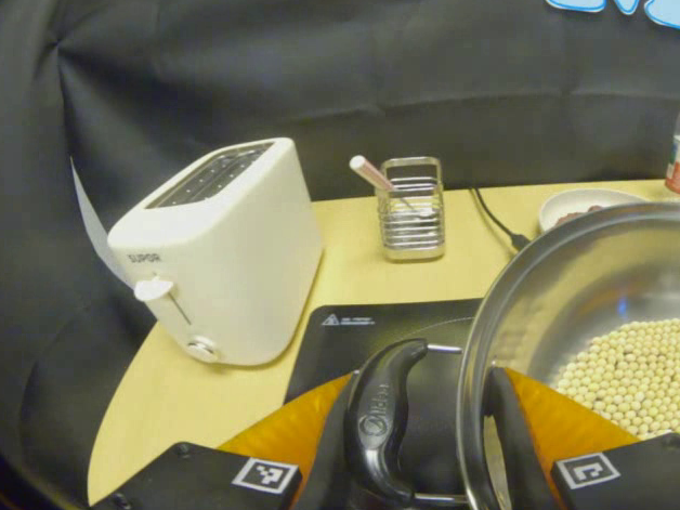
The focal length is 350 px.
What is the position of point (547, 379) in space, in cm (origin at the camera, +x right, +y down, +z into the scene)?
(11.8, 8.9, 16.8)

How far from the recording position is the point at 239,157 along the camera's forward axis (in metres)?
0.363

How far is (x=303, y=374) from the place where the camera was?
0.246 meters

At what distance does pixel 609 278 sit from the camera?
17.8cm

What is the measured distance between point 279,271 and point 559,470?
0.302m

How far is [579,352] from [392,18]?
52.4 cm

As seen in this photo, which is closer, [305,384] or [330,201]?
[305,384]

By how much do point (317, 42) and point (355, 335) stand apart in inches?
18.14

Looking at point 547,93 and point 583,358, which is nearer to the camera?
point 583,358

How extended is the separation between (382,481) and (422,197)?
0.359 meters

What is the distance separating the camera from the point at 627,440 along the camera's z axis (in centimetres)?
6.0

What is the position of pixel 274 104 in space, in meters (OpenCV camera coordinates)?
(-0.116, -0.266, 0.500)

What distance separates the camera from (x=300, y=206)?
40.4 cm

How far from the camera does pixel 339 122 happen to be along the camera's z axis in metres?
0.512

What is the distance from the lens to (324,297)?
0.401m

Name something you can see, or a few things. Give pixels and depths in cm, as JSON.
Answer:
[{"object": "white two-slot toaster", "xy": [220, 248], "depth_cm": 25.3}, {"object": "flat black induction cooktop", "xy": [365, 336], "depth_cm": 26.4}]

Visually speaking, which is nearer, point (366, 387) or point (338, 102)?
point (366, 387)

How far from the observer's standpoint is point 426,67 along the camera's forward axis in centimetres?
43.6
